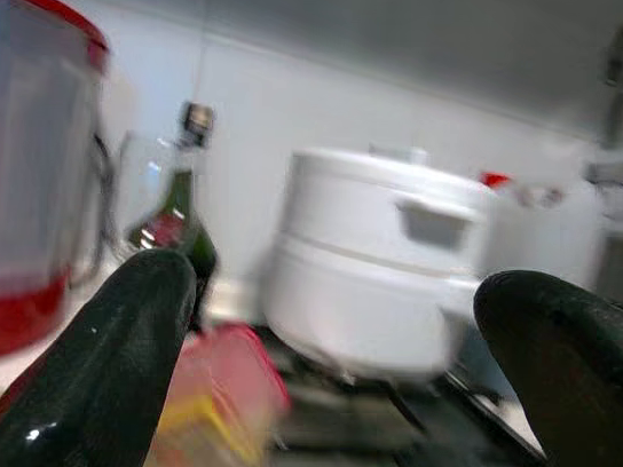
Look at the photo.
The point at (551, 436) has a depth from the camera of 8 centimeters.
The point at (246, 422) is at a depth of 22 centimeters.
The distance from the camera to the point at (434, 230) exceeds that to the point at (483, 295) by 25 centimeters.
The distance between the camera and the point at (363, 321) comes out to 36 centimeters.
